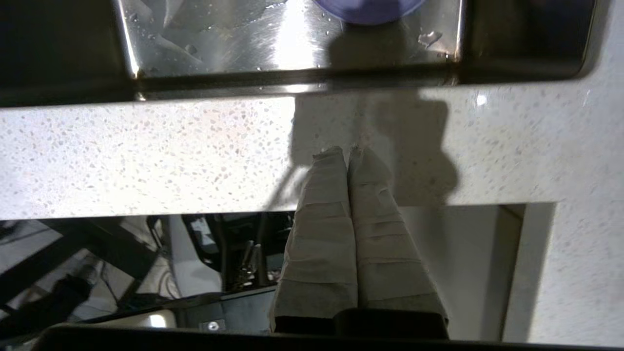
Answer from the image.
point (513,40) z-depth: 33.0 cm
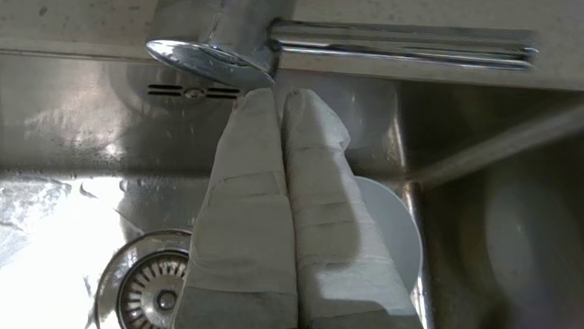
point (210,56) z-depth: 13.9 cm
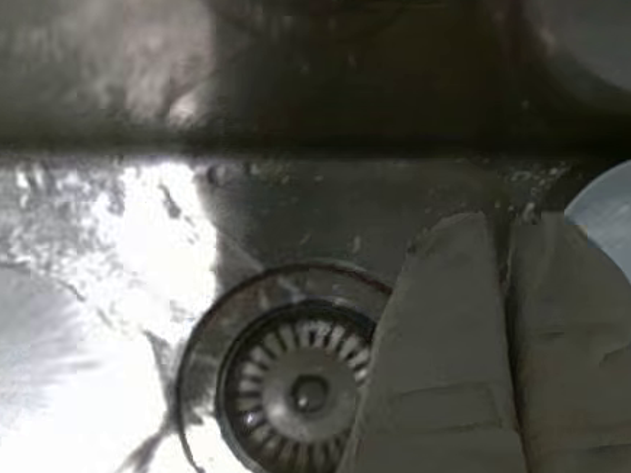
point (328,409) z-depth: 41.5 cm
